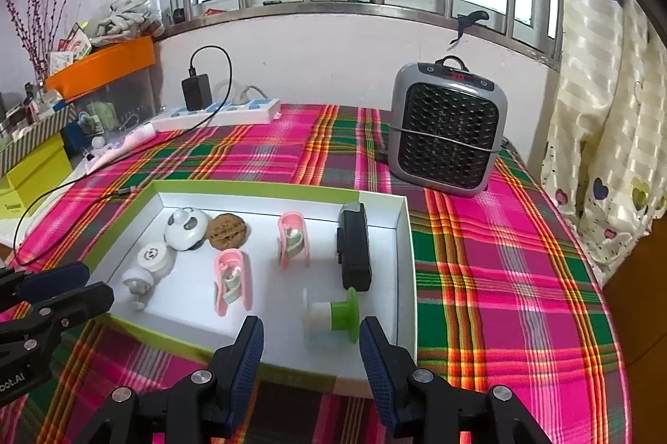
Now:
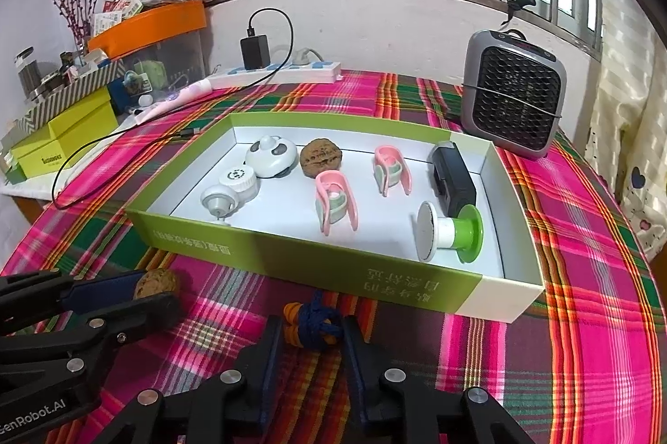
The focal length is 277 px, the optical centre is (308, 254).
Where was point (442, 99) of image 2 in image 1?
[380, 133]
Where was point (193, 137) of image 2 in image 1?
[130, 196]
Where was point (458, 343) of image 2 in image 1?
[335, 421]
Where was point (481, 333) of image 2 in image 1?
[360, 410]
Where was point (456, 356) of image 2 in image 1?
[331, 433]
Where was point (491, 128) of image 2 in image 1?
[418, 171]
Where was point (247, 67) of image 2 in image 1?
[189, 108]
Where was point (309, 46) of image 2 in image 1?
[250, 82]
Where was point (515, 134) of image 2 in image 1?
[444, 175]
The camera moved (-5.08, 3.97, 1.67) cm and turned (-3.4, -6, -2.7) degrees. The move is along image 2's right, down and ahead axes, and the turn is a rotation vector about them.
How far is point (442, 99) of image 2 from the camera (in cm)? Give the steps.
Match in image 1: (380, 133)
Lens distortion: too large to triangulate
Estimated depth: about 34.3 cm
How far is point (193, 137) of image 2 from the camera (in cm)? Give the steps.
Match in image 1: (130, 196)
Lens distortion: too large to triangulate
Estimated depth: about 29.0 cm
